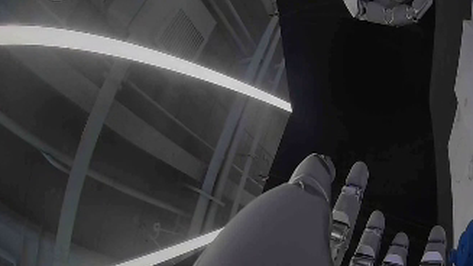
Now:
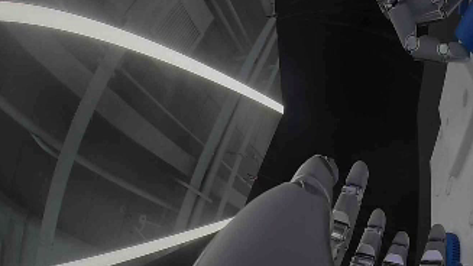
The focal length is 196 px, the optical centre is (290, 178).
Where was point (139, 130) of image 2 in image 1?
[148, 140]
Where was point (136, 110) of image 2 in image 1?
[145, 120]
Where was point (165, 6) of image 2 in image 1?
[167, 15]
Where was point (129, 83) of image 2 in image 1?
[136, 94]
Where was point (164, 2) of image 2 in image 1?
[165, 11]
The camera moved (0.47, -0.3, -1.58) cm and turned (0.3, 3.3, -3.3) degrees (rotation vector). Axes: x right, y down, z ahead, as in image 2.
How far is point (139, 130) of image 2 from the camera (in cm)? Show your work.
Match in image 1: (148, 140)
Lens distortion: too large to triangulate
Estimated depth ~ 185.4 cm
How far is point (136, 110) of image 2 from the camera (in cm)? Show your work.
Match in image 1: (145, 120)
Lens distortion: too large to triangulate
Estimated depth ~ 176.8 cm
